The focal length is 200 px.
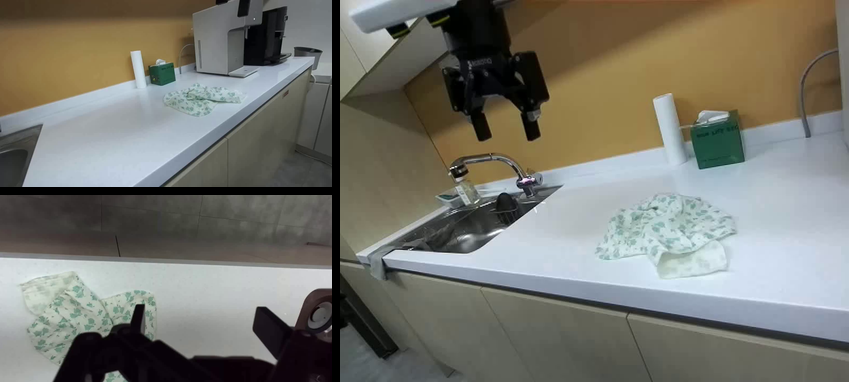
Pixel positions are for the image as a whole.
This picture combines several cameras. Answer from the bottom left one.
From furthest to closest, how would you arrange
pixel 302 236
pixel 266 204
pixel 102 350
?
1. pixel 302 236
2. pixel 266 204
3. pixel 102 350

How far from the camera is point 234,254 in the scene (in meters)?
0.64

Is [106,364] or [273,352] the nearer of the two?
[106,364]

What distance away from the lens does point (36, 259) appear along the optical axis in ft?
1.21

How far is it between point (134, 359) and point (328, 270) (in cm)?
64.7

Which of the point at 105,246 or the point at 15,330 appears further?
the point at 105,246

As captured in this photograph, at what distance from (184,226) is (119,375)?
104.4 centimetres

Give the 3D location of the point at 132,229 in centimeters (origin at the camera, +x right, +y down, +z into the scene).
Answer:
(-20.2, -36.0, 123.9)

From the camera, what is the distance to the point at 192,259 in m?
0.50

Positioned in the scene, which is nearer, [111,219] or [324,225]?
[111,219]

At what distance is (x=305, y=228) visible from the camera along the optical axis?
153.3cm

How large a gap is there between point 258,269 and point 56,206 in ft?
3.59

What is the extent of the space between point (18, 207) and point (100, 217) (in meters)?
0.41

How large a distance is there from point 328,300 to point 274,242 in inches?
41.04

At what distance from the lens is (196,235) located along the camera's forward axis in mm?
1352

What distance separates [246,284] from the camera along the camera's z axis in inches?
19.91

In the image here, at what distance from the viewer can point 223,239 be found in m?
1.41

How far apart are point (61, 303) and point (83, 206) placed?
920 mm

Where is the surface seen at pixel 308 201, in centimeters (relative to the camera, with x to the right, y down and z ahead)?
(100.8, -61.9, 146.4)

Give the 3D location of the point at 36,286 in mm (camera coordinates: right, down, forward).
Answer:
(-245, -5, 382)

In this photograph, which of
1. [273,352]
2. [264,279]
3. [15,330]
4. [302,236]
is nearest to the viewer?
[273,352]

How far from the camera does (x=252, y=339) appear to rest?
580 mm

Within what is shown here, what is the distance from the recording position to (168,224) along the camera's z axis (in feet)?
4.20
